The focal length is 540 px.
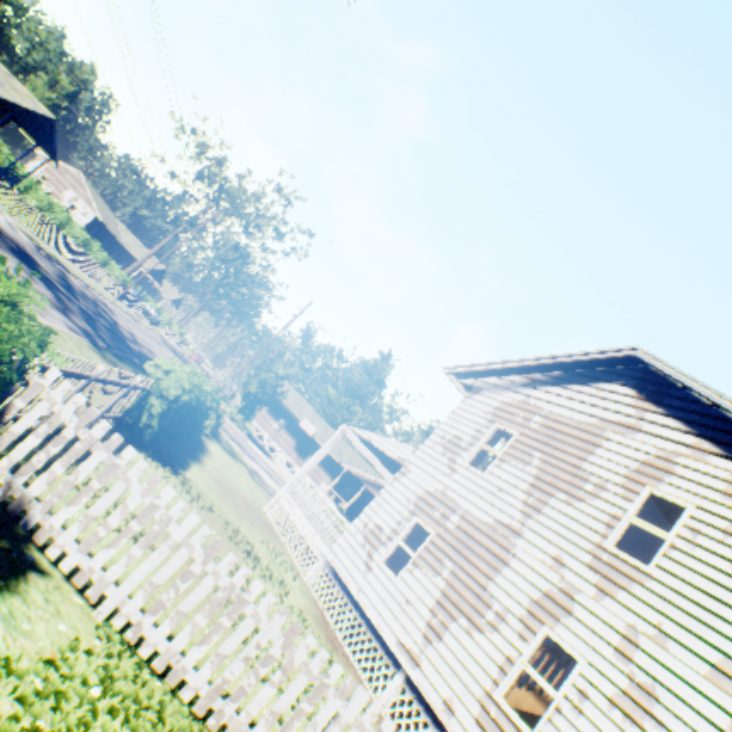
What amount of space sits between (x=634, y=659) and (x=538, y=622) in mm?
1865

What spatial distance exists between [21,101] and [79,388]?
4088 centimetres

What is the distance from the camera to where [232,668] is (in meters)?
5.84

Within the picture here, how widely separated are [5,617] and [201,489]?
1036 cm

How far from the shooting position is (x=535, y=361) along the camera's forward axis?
1636cm

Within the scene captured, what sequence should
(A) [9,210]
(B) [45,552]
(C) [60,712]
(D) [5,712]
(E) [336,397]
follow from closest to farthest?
(D) [5,712], (C) [60,712], (B) [45,552], (A) [9,210], (E) [336,397]

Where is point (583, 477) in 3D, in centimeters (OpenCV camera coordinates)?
(495, 246, 1309)

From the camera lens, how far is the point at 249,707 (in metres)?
5.84

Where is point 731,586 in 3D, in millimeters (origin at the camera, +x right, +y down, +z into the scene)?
(5978, 3532, 9708)

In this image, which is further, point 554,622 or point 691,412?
point 691,412

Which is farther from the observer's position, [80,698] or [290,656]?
[290,656]

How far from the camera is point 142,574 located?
18.9 ft

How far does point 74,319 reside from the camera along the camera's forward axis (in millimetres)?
19337

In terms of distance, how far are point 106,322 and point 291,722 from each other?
25301 millimetres

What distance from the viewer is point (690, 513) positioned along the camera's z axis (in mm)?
10959

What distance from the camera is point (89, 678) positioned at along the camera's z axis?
4.85m

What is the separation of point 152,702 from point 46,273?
73.8 ft

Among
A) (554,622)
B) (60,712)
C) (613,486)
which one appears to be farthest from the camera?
(613,486)

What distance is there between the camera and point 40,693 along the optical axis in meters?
4.17

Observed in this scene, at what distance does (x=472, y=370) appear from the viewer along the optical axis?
59.8 feet

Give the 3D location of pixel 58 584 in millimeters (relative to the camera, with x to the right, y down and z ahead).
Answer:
(-2995, 2087, 5506)

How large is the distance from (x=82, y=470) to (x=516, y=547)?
10.0 m

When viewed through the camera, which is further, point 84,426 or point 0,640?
point 84,426
